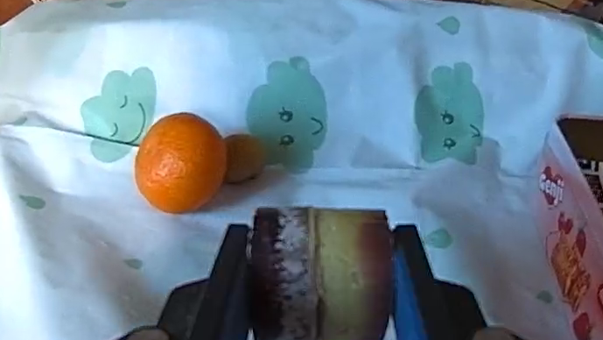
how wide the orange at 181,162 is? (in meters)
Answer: Something like 0.04 m.
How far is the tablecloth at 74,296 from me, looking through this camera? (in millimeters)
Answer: Close to 192 mm.
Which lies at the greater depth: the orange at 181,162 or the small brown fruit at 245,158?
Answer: I think the small brown fruit.
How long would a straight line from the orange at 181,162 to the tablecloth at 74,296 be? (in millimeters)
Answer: It's about 76 mm.
